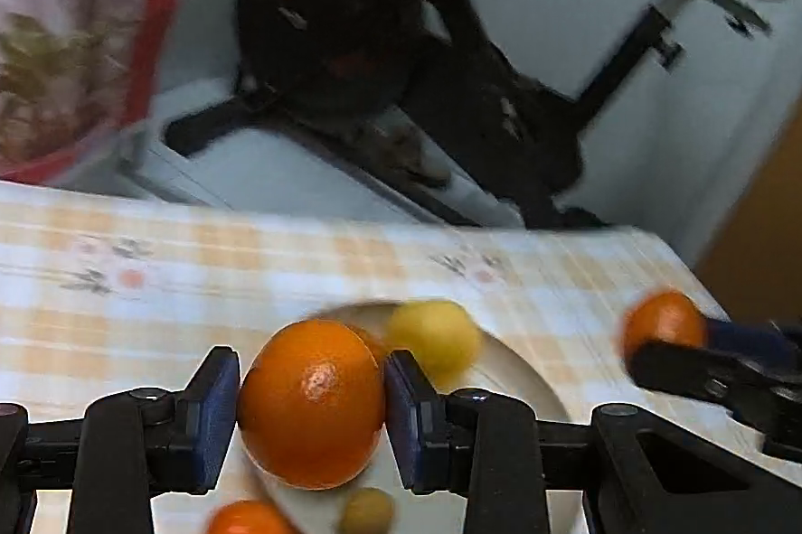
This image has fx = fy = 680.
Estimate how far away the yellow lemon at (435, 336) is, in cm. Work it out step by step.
Physical span ≈ 6.0 cm
Opposite edges: (394, 305), (474, 366)
Span in pixels = √((474 - 394)² + (366 - 305)²) = 101 px
Depth = focal length · physical span / span in pixels = 680 · 6.0 / 101 = 40.4 cm
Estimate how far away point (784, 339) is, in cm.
22.2
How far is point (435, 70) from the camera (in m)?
1.325
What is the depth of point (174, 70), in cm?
158.3
